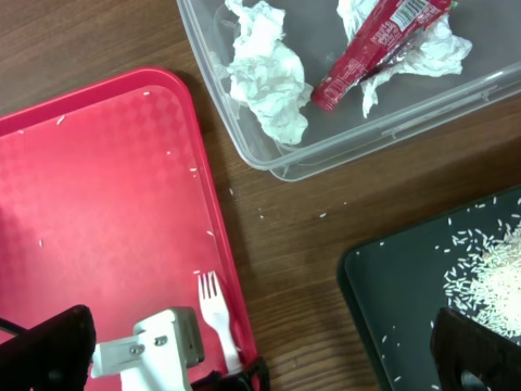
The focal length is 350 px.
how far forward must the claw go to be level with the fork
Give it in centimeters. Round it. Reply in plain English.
The fork lies ahead of the gripper tips, along the gripper axis, by 18 centimetres.
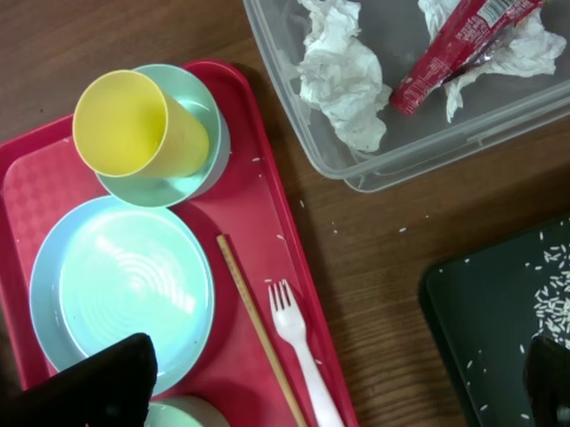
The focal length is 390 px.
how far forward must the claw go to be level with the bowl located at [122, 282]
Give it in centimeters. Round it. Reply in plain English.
The bowl located at [122, 282] lies ahead of the gripper tips, along the gripper axis, by 22 centimetres.
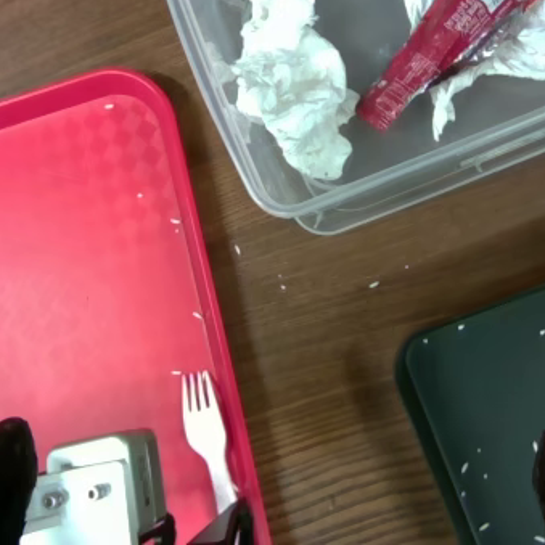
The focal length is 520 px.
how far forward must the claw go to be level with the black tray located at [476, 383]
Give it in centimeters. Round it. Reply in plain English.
The black tray lies ahead of the gripper tips, along the gripper axis, by 18 centimetres.
